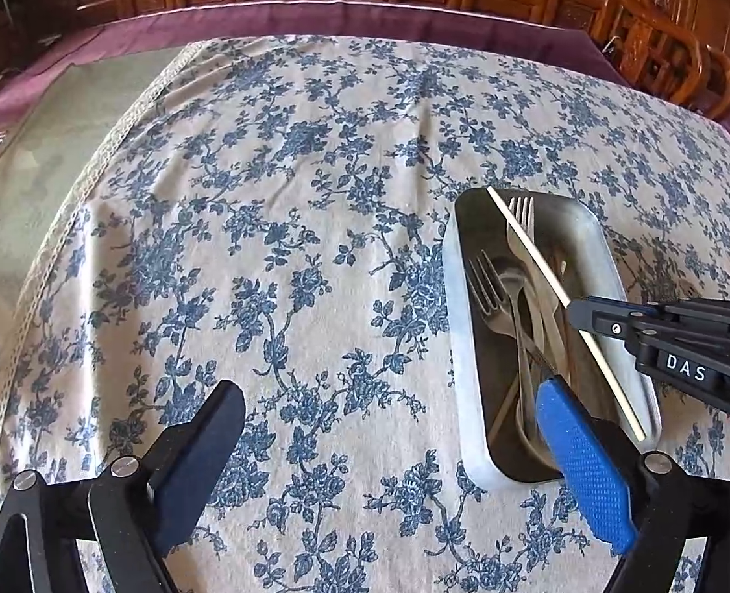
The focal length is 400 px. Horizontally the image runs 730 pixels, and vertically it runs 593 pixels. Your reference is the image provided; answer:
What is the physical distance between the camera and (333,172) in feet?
1.18

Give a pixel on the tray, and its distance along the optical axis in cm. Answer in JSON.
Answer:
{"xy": [600, 250], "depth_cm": 26.5}

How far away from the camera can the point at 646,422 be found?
0.647 ft

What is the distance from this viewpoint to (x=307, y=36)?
523 millimetres

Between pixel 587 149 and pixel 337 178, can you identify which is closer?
pixel 337 178

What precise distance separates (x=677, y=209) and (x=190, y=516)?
0.53m

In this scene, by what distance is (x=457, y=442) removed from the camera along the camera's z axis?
23.7cm

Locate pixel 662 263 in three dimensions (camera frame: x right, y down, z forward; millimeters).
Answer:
(299, -30, 320)

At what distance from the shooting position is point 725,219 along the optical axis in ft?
1.21

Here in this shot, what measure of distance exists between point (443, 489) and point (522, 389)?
0.258 feet

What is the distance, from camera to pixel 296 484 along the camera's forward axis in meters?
0.22

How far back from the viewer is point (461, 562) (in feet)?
0.64

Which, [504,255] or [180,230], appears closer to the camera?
[504,255]

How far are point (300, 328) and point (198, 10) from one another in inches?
46.62

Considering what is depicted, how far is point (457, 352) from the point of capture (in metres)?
0.25

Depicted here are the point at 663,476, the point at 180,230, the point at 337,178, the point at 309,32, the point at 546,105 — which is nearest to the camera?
the point at 663,476

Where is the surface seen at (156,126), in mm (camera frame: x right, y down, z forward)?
(-250, -194, 393)

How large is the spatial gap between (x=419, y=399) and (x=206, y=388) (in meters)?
0.14
